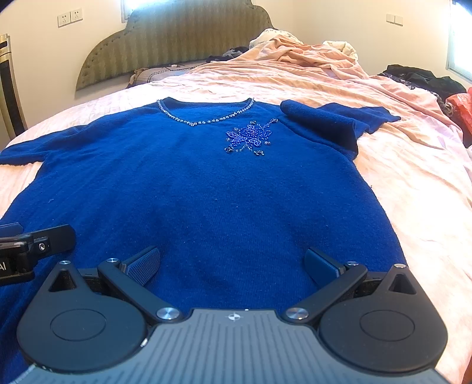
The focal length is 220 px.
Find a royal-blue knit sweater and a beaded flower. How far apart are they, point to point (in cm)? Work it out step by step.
Royal-blue knit sweater: pixel (206, 189), depth: about 19.0 cm
Beaded flower: pixel (249, 137), depth: about 27.6 cm
Gap across the image: about 8.4 cm
Depth gap = 27.6 - 19.0 = 8.6 cm
Straight-line distance = sqrt(gap across the image^2 + depth gap^2) = sqrt(8.4^2 + 8.6^2) = 12.0 cm
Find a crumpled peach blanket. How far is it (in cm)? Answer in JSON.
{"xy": [310, 56], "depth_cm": 77.1}
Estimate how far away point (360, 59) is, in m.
1.56
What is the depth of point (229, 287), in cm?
12.0
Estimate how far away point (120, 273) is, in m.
0.07
